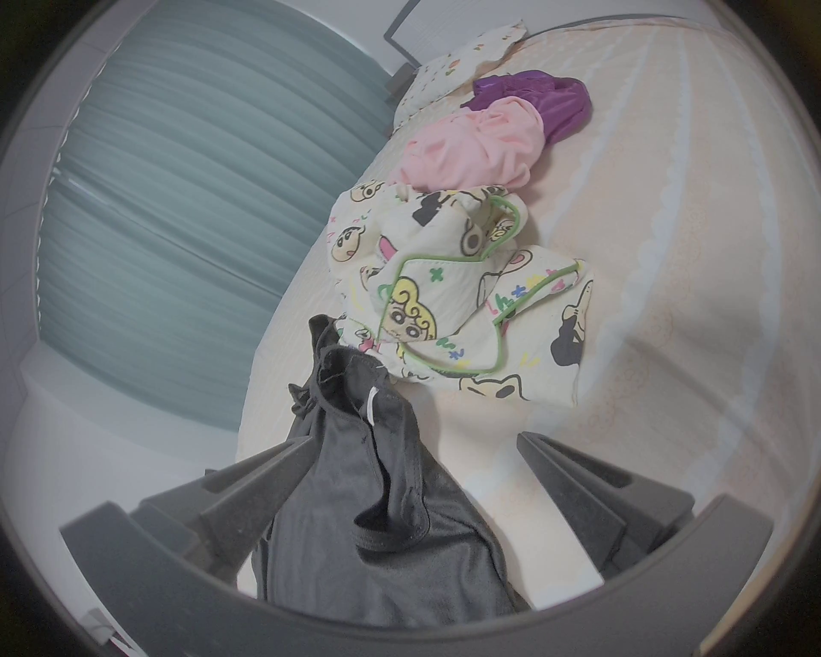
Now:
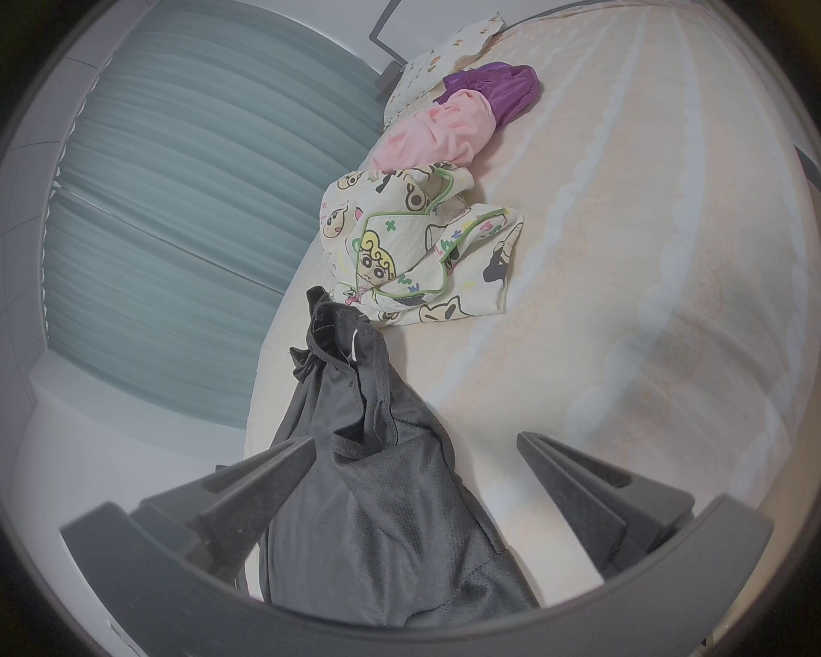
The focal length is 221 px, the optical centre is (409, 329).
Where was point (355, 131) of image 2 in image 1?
[363, 133]
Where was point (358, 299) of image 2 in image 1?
[376, 346]
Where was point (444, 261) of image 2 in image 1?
[498, 322]
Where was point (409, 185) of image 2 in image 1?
[468, 221]
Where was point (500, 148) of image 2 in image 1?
[550, 171]
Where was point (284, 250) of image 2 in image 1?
[284, 253]
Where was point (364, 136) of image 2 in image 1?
[371, 138]
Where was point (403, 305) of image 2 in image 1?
[441, 374]
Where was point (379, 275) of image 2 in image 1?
[413, 334]
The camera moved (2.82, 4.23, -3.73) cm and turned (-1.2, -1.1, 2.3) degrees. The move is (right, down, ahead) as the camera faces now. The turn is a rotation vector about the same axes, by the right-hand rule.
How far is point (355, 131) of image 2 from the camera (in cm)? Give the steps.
Match in image 1: (363, 133)
Lens distortion: too large to triangulate
Depth ≈ 115.9 cm
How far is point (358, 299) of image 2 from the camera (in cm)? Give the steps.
Match in image 1: (376, 346)
Lens distortion: small
With the camera's turn undone = (376, 346) rotated by (1.2, 1.1, -2.3) degrees = (381, 343)
Disparity in y = 343 - 299 = 44 px
Pixels from centre = 343 - 329 = 14 px
Depth = (focal length * move down - pixels from centre * move ahead) / disparity = (221 * 4.23 - 14 * (-3.73)) / 44 = (934.83 - (-52.22)) / 44 = 987.05 / 44 = 22.4 cm
